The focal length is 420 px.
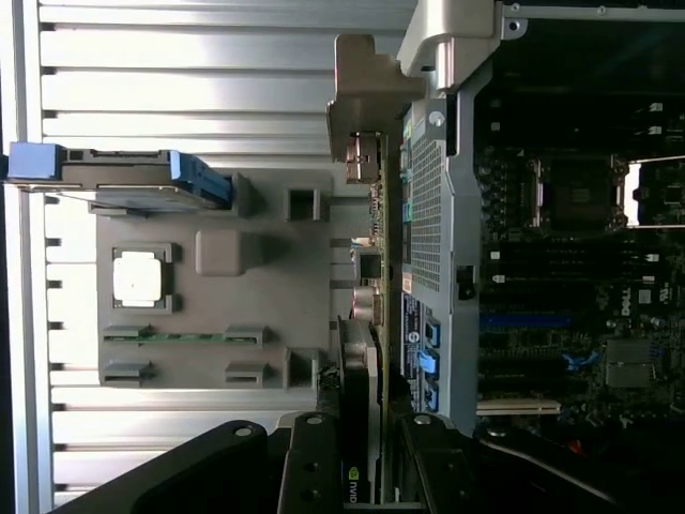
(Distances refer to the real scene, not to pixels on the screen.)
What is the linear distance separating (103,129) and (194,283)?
0.170 meters

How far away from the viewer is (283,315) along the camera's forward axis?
1.315 ft

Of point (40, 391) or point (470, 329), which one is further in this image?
point (40, 391)

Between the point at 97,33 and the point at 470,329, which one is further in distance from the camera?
the point at 97,33

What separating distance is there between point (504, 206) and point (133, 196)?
0.308 m

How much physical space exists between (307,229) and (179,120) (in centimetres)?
15.9

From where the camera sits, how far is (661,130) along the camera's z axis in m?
0.387

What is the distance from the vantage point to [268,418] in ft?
1.338

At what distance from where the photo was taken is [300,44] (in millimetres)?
394

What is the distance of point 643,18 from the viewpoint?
0.237 metres

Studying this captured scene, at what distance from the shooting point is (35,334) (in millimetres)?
400

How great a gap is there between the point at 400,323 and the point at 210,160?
23.7cm

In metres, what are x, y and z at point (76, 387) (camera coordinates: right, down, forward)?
(-0.257, 0.121, 0.405)

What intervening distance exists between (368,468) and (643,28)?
0.958 feet

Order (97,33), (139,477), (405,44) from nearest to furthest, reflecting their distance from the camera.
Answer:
1. (139,477)
2. (405,44)
3. (97,33)

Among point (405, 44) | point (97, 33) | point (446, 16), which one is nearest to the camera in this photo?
point (446, 16)

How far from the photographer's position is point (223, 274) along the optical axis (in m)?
0.258

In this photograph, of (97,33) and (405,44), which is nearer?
(405,44)

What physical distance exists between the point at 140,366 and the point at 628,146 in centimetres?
49.5

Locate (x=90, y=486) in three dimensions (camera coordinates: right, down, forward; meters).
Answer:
(-0.247, 0.221, 0.409)

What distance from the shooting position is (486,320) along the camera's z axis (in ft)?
1.283

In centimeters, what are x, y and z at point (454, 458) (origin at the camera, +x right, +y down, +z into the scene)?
(2.4, 4.1, 8.7)

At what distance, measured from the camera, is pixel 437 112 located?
249 millimetres
